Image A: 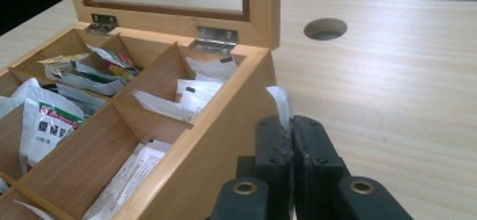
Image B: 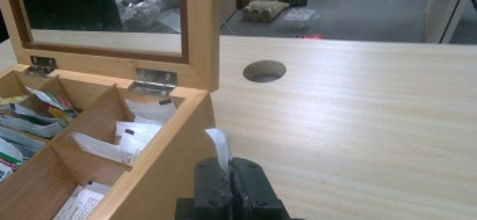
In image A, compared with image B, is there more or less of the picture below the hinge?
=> more
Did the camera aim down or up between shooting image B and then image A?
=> down
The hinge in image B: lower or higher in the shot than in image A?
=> lower
